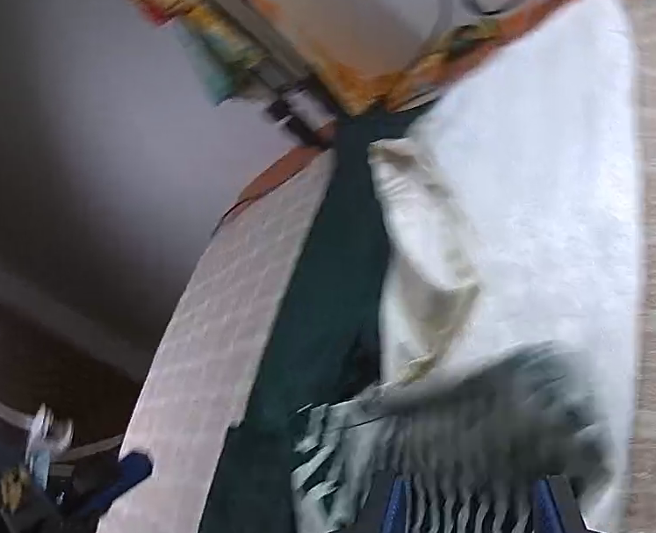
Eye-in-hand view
Input: How far back from the lens is pixel (415,133)? Answer in cm. Number only.
Output: 36.0
Input: Does pixel (596,505) appear deeper in the image than pixel (169,84)? Answer yes or no.
Output: no
Input: Find the depth of pixel (193,522). Answer in cm. Number only.
Output: 35.5
Input: Which is closer to the camera if you compare pixel (364,217) and pixel (468,192)?
Output: pixel (468,192)
Input: From the camera, how far is pixel (83,126)? Answer in cm. Number only.
Output: 78.2
Input: Tell me the distance between pixel (415,133) and pixel (169,84). Answer in cm. Number only.
Output: 43.6
